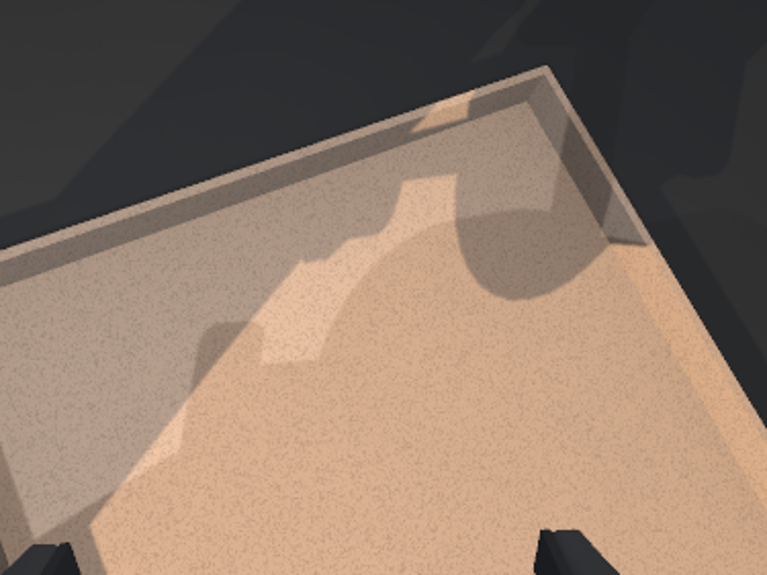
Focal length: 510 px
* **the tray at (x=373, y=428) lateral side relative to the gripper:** Right
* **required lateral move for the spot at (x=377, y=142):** Right
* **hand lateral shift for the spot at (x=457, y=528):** Right 0.05 m
